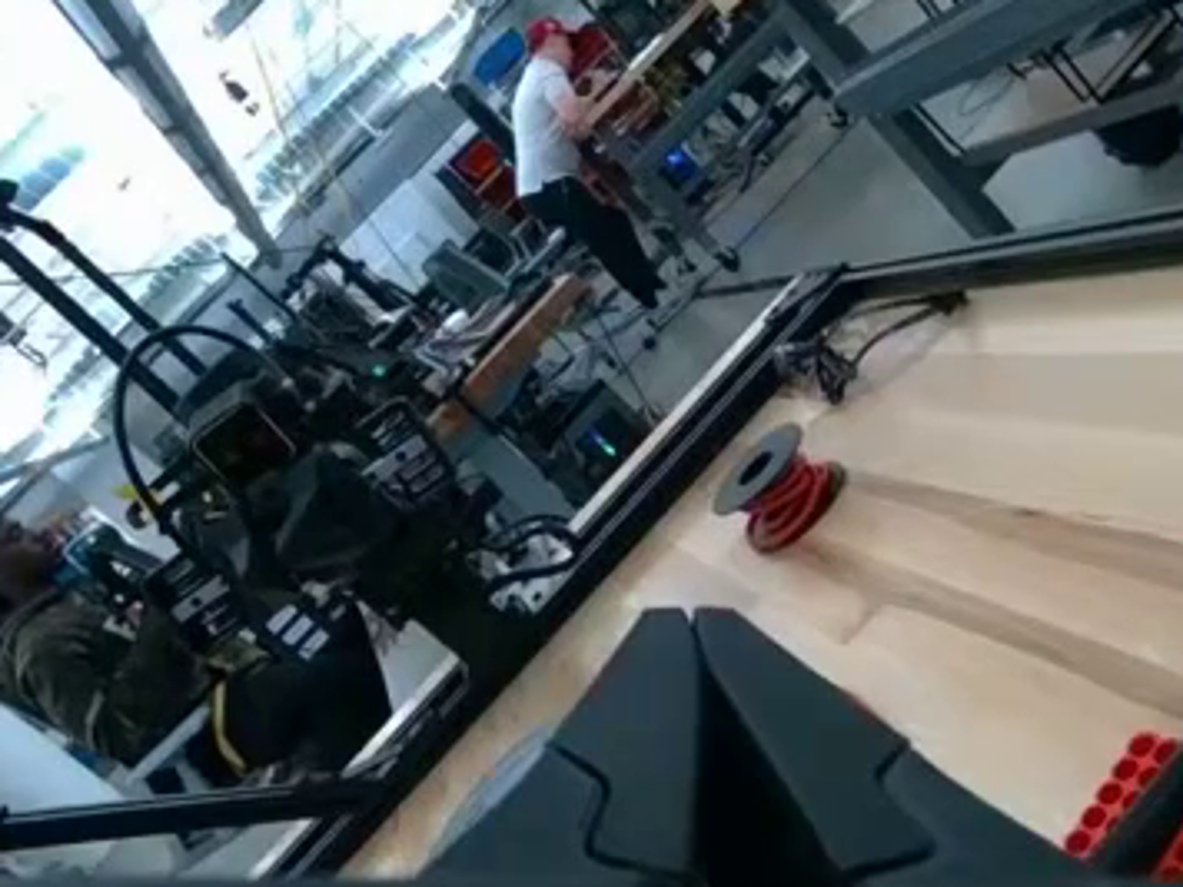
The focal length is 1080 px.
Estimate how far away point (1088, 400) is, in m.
0.46
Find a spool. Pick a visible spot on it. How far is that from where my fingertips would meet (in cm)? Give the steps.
Where the fingertips would meet: at (700, 646), depth ≈ 10.9 cm
Spool: at (782, 486), depth ≈ 58.4 cm
Forward = object depth - fingertip depth = 58.4 - 10.9 = 47.5 cm
Right of the fingertips ≈ 9.0 cm
Down from the fingertips ≈ -0.6 cm
Distance = √(forward² + right² + down²) = √(47.5² + 9.0² + (-0.6)²) = 48.3 cm
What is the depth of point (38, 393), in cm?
445.1
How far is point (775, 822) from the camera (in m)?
0.07
